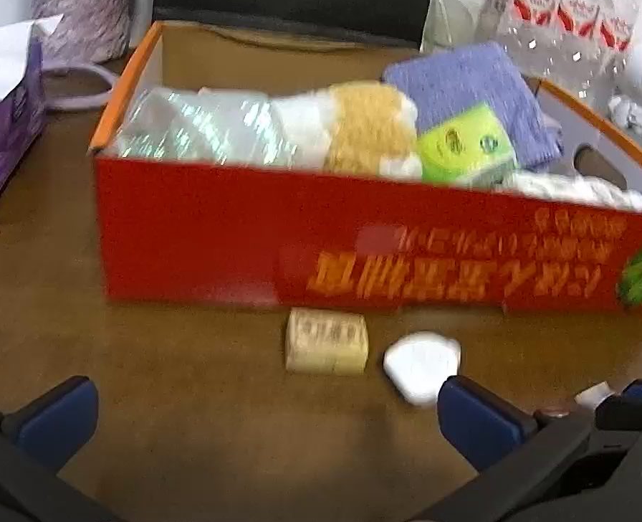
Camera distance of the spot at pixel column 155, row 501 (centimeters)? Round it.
15 centimeters
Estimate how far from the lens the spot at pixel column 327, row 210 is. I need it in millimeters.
198 millimeters
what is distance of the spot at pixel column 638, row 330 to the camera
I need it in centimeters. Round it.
27 centimeters
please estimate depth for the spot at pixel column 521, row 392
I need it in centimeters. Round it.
22 centimeters
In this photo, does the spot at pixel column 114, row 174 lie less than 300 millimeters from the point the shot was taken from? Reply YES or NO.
YES
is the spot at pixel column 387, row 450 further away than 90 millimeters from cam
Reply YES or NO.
YES
